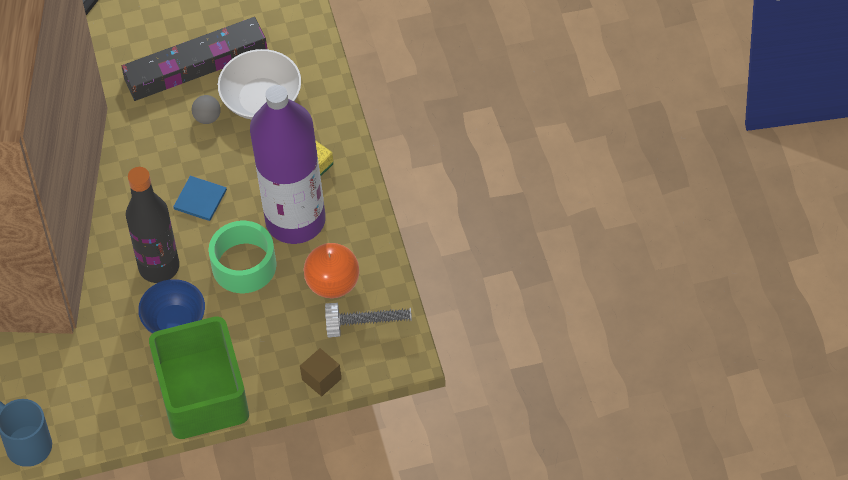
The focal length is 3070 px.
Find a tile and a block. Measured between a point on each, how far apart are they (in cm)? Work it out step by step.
Tile: pixel (200, 198), depth ≈ 447.1 cm
Block: pixel (320, 372), depth ≈ 426.5 cm
Gap across the image ≈ 30.4 cm
Depth gap = 447.1 - 426.5 = 20.6 cm
Total distance = sqrt(gap across the image^2 + depth gap^2) = sqrt(30.4^2 + 20.6^2) = 36.7 cm
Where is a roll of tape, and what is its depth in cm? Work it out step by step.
Location: (237, 237)
Edges: (236, 221), (248, 292)
Size in pixels = sqrt((248 - 236)^2 + (292 - 221)^2) = 72 px
Physical size ≈ 10.4 cm
Distance from the camera = focal length * physical size / size in pixels = 3070 * 10.4 / 72 = 443.4 cm
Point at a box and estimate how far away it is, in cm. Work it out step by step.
Location: (192, 58)
Edges: (126, 83), (263, 33)
Size in pixels = sqrt((263 - 126)^2 + (83 - 33)^2) = 146 px
Physical size ≈ 21.8 cm
Distance from the camera = focal length * physical size / size in pixels = 3070 * 21.8 / 146 = 458.4 cm
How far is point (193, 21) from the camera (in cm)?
465.5
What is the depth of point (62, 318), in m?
4.331
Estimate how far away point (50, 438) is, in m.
4.256
